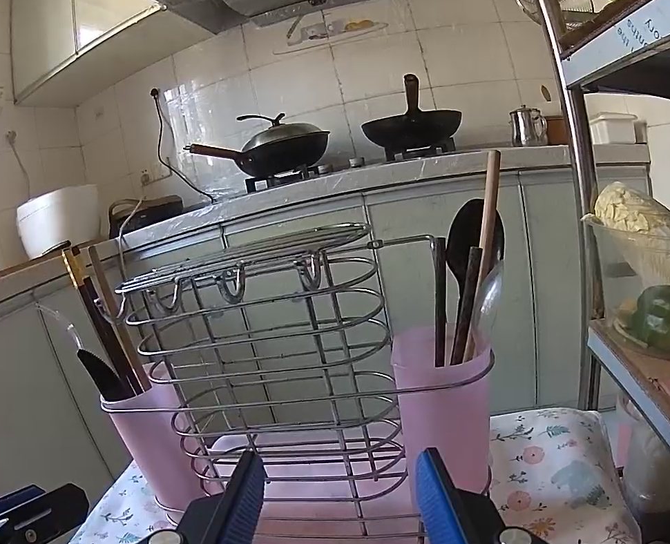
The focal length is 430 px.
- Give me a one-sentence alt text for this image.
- A gripper faces a wire rack with utensils in pink holders, with a kitchen counter and stove behind it.
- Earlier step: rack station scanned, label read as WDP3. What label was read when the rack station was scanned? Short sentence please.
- The label was read as WDP3.
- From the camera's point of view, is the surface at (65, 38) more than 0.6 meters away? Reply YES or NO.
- YES
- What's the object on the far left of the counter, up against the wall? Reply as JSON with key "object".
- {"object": "white container"}
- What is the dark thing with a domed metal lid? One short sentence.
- It's a wok with a lid on it.
